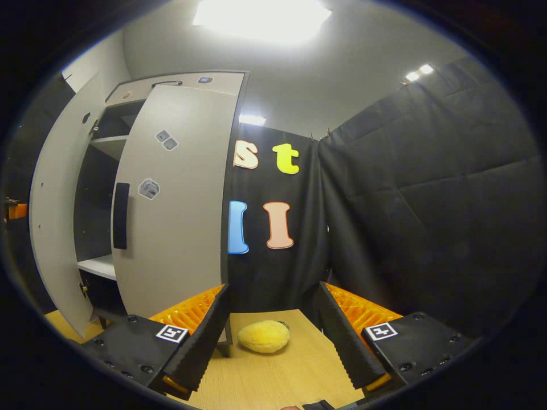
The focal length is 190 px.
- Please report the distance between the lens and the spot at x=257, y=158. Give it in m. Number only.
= 1.129
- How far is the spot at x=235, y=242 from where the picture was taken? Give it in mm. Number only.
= 884
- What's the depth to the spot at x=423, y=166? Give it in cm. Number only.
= 54.9
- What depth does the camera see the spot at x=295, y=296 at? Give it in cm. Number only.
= 100.4
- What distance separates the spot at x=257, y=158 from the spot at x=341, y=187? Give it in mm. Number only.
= 565
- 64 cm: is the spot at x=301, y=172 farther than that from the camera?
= yes
